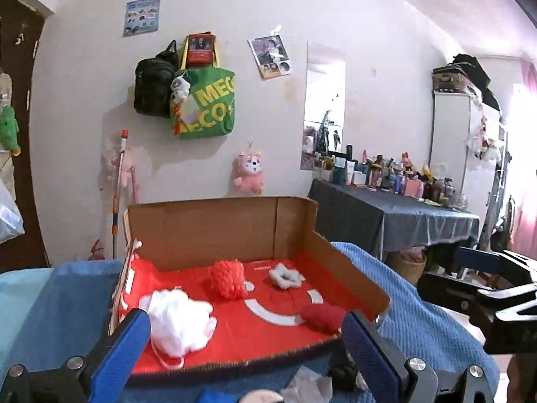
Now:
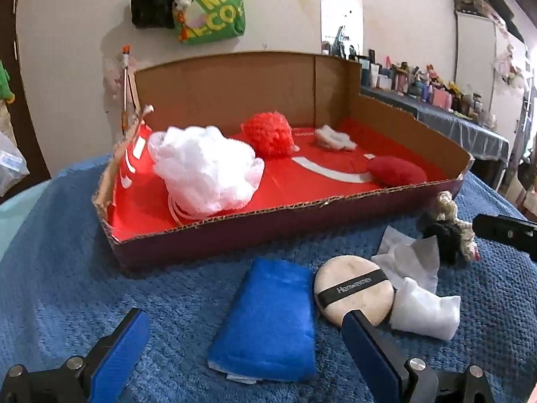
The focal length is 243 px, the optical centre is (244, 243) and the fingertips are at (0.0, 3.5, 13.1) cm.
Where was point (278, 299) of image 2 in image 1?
out of view
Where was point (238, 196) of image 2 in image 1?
[196, 347]
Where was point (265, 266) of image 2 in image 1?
[209, 394]
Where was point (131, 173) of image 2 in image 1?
[124, 311]
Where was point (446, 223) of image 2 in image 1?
[345, 366]
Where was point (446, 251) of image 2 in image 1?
[345, 383]
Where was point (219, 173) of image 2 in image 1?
[183, 335]
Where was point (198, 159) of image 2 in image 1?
[171, 326]
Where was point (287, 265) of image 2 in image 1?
[222, 394]
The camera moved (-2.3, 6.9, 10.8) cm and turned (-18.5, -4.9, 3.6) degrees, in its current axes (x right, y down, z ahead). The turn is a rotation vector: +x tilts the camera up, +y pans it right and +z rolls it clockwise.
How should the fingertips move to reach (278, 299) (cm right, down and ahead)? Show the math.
In image 1: out of view, so can't triangulate
Estimated depth ≈ 13.4 cm
Right of the camera = (x - centre x) · depth / focal length = (278 - 244) · 13.4 / 243 = 1.9 cm
Down from the camera = (y - centre y) · depth / focal length = (299 - 243) · 13.4 / 243 = 3.1 cm
From the fingertips = (right, down, depth) - fingertips = (1.9, 3.1, 13.4) - (0.0, 3.5, 13.1) = (1.9, -0.4, 0.3) cm
Between the fingers? yes
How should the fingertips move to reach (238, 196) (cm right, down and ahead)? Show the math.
In image 1: (196, 347)
Lens distortion: too large to triangulate
Estimated depth ≈ 18.3 cm
Right of the camera = (x - centre x) · depth / focal length = (238 - 244) · 18.3 / 243 = -0.5 cm
Down from the camera = (y - centre y) · depth / focal length = (196 - 243) · 18.3 / 243 = -3.5 cm
From the fingertips = (right, down, depth) - fingertips = (-0.5, -3.5, 18.3) - (0.0, 3.5, 13.1) = (-0.5, -7.0, 5.2) cm
Between the fingers? no
